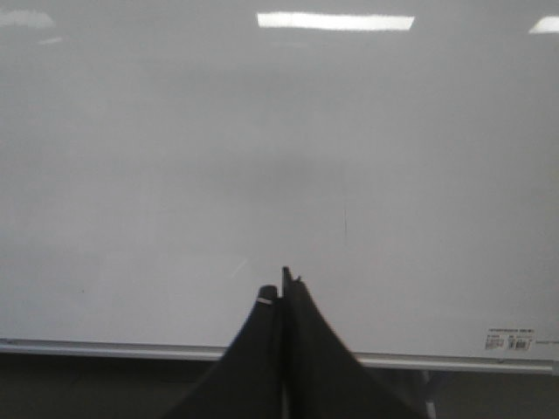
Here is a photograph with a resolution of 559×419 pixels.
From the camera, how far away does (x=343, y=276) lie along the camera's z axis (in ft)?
1.426

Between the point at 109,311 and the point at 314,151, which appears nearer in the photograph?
the point at 314,151

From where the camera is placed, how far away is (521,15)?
350mm

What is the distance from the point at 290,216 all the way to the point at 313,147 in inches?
2.75

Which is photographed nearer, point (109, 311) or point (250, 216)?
point (250, 216)

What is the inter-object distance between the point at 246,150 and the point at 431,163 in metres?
0.169

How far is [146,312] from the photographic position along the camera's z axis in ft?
1.492

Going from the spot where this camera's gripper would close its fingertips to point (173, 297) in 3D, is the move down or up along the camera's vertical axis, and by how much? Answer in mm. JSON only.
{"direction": "down", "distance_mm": 69}

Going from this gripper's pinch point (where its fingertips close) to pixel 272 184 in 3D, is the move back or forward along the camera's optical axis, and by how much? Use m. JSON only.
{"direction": "forward", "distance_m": 0.288}

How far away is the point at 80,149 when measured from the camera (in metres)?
0.396

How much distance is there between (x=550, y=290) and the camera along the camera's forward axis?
1.425 ft

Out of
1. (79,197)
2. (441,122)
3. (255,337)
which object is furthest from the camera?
(79,197)

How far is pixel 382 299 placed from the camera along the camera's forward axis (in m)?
0.443

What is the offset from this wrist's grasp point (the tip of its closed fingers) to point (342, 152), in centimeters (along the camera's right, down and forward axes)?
(5.7, -7.5, 27.6)

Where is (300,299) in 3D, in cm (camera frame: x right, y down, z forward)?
(0.5, 2.4, 10.1)

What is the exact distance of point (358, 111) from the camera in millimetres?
379

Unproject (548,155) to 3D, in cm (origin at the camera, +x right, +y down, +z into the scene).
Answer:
(24.4, -3.9, 38.9)

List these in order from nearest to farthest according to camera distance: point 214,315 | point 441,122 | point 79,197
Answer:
point 441,122 → point 79,197 → point 214,315

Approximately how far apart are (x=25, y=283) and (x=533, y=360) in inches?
21.16

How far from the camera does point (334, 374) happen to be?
72 mm

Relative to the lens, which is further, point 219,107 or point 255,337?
point 219,107

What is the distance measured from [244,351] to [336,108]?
0.323m

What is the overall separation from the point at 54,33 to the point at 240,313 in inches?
12.27

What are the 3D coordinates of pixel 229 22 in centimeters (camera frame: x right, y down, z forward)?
(-3.9, -14.7, 35.8)

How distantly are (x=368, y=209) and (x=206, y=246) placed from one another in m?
0.162

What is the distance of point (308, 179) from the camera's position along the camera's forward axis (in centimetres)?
40.1

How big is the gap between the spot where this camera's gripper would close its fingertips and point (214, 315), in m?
0.356
